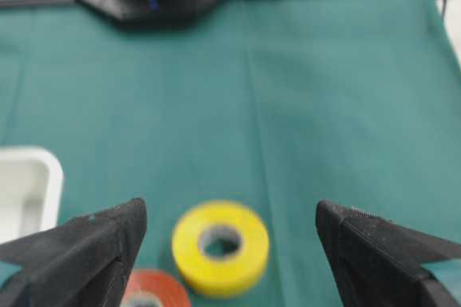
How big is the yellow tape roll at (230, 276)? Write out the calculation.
Physical span ≈ 8.0 cm
Edges: (220, 201), (220, 297)
Span in the image = 297 - 201 = 96 px
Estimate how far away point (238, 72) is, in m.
0.547
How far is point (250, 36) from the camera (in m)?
0.585
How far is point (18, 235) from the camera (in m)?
0.417
